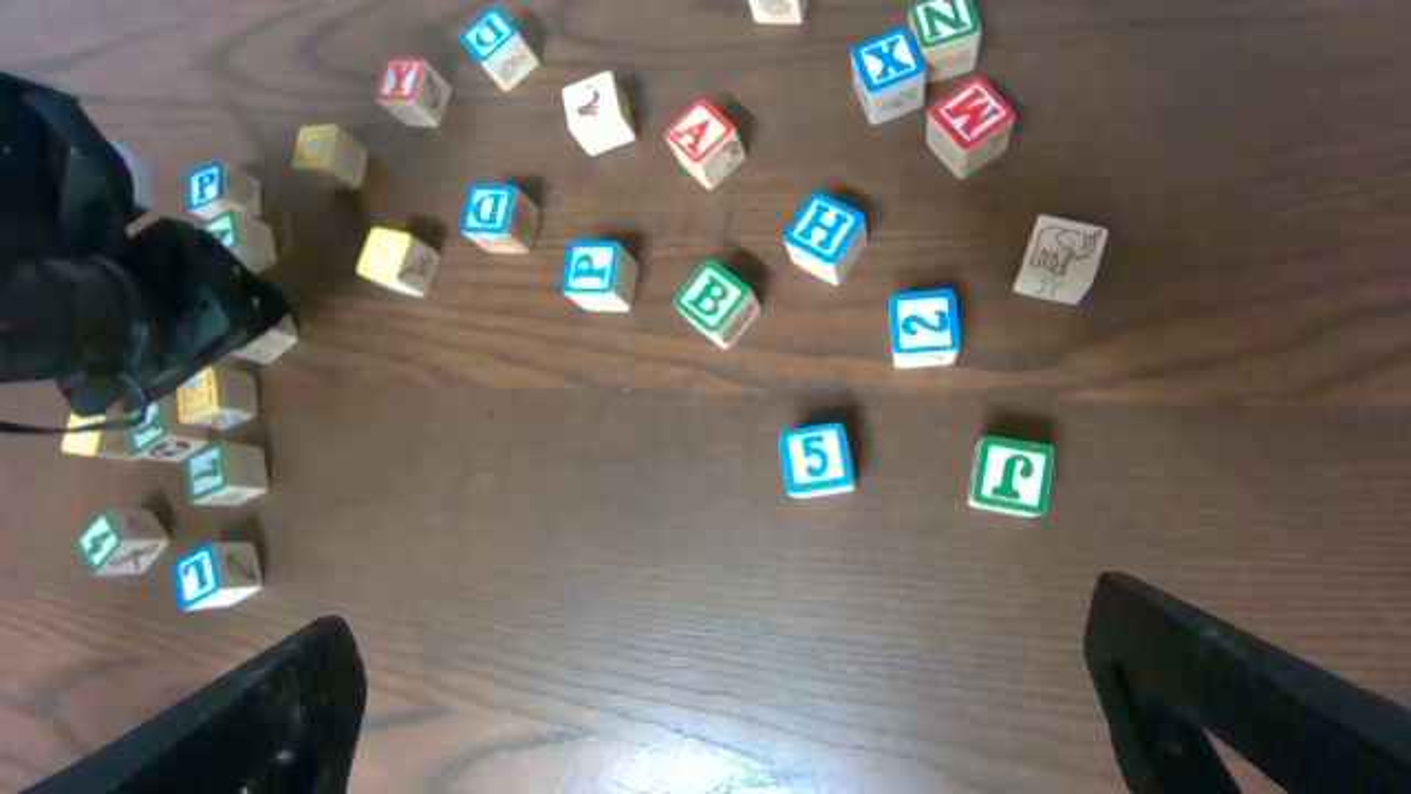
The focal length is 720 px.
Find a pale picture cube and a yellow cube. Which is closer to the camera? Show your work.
Pale picture cube: pixel (1065, 250), depth ≈ 32.1 cm
Yellow cube: pixel (400, 261), depth ≈ 41.8 cm
Compare the depths: 32.1 < 41.8
Answer: pale picture cube
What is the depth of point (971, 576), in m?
0.33
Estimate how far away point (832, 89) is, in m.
0.40
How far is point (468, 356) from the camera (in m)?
0.43
